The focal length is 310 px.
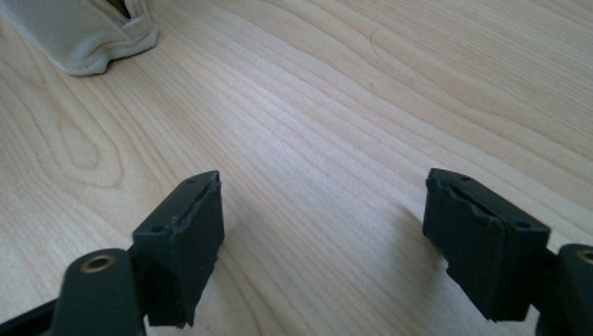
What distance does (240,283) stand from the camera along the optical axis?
9.8cm

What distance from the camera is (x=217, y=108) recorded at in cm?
13.3

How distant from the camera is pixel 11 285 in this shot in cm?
9.7

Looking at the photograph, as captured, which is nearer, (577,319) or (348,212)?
(577,319)

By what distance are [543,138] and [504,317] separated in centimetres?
9.3

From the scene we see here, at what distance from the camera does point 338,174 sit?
11.7cm

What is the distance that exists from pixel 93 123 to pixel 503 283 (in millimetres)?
148

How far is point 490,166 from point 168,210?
0.378 ft

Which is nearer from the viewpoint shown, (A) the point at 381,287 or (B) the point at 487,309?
(B) the point at 487,309

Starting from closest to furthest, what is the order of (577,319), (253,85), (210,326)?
(577,319) → (210,326) → (253,85)

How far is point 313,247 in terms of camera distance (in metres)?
0.103

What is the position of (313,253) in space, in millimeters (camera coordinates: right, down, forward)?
(6, 28, 102)

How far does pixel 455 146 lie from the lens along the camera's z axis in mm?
124

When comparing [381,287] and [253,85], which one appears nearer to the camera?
[381,287]

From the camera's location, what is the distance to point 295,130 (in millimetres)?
127

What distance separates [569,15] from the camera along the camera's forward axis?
6.54 inches

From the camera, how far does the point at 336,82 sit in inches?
5.53

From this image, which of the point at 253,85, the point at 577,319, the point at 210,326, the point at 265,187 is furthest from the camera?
the point at 253,85

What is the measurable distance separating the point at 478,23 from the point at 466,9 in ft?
0.041

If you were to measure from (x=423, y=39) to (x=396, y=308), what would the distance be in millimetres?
128

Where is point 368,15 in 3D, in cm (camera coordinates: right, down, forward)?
(3.8, -8.1, 16.5)

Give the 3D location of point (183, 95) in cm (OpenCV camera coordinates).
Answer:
(-5.0, -3.2, 13.6)

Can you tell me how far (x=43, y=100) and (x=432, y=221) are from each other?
16.1 cm
